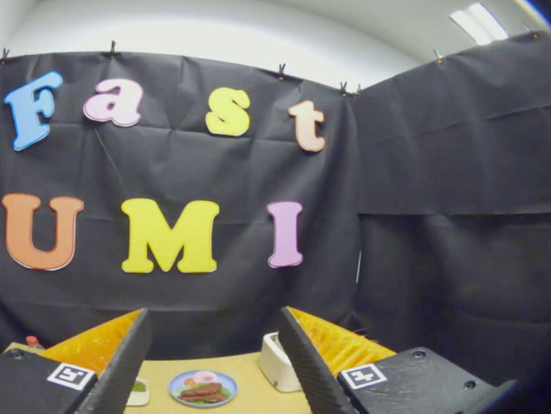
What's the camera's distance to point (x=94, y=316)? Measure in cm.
67.7
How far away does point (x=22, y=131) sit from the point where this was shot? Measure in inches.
22.1
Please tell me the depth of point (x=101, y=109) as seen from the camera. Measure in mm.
717
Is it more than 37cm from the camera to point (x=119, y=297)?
Yes
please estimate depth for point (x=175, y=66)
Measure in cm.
85.2
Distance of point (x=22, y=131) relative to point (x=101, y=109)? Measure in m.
0.342
